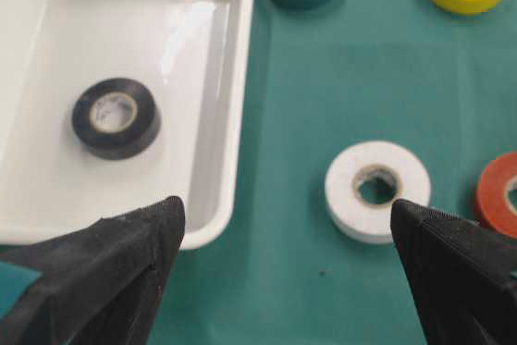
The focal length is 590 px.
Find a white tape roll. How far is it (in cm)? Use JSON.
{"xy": [361, 219], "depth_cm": 42.6}
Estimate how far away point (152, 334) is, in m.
0.414
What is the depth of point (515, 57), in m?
0.503
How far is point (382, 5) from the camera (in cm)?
53.4
